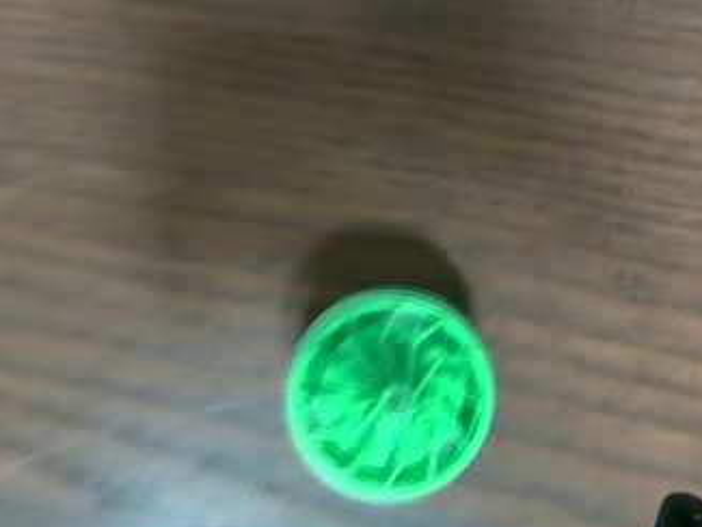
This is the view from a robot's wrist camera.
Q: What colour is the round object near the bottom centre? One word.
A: Green
Q: What's the distance from my viewpoint to the spot at pixel <430, 396>?
A: The camera is 6.8 in from the spot at pixel <430, 396>.
Q: Find the distance between the green toy near <389, 396> and the spot at pixel <510, 512>.
A: I'd say 2.3 in.
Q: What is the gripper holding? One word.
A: Nothing
Q: Camera distance of the green toy near <389, 396>?
A: The green toy near <389, 396> sits about 6.7 in away.
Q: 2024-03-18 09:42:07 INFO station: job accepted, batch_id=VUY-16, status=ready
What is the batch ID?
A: The batch ID is VUY-16.
Q: closer to camera: the spot at pixel <614, 14> or the spot at pixel <290, 420>?
A: Going with the spot at pixel <290, 420>.
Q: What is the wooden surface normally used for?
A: Putting things on
